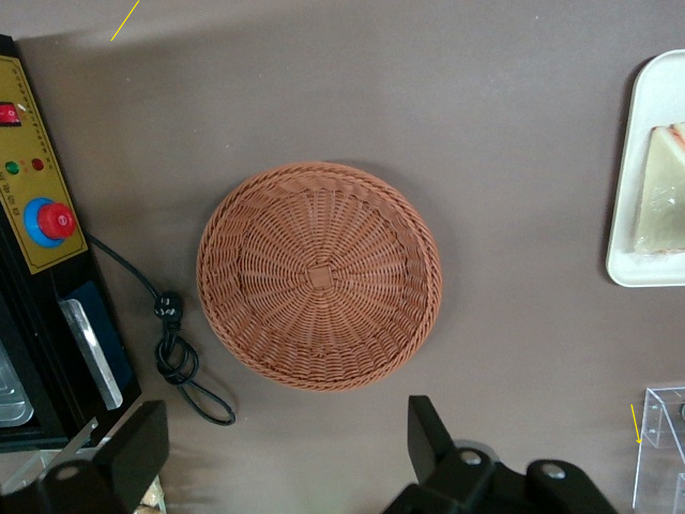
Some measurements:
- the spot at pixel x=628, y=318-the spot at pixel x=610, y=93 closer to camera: the spot at pixel x=610, y=93
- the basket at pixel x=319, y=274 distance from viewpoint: 0.529 m
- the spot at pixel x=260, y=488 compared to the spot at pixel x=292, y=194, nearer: the spot at pixel x=292, y=194
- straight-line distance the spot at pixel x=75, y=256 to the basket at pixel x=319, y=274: 0.308 m
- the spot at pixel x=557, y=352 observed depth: 0.560 m
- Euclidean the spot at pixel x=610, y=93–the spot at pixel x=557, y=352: 0.326 m
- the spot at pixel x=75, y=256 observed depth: 0.519 m
